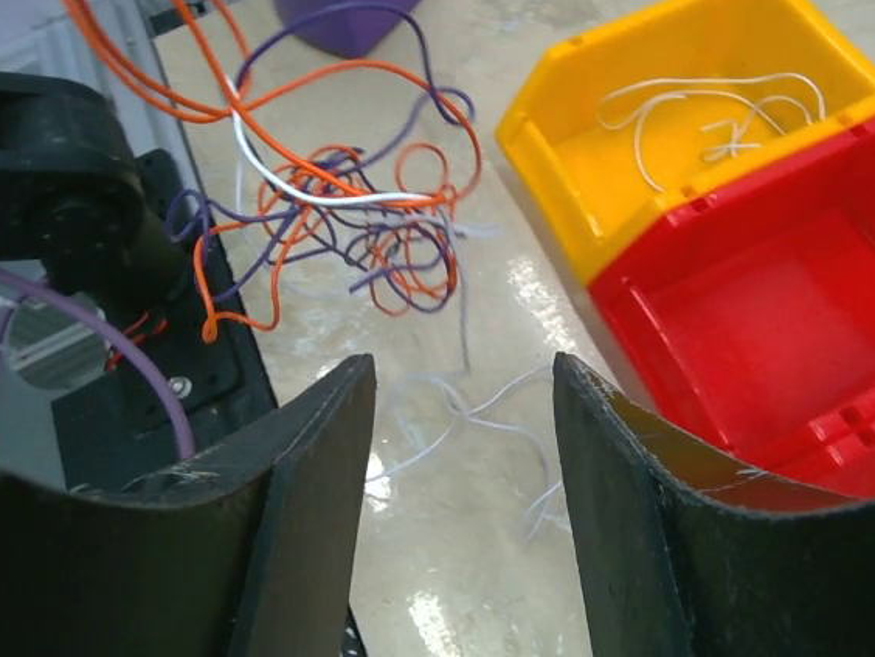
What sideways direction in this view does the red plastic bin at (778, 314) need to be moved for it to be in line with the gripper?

Left.

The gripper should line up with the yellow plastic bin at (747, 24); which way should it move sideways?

Right.

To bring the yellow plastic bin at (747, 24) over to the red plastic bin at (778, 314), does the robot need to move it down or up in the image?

Down.

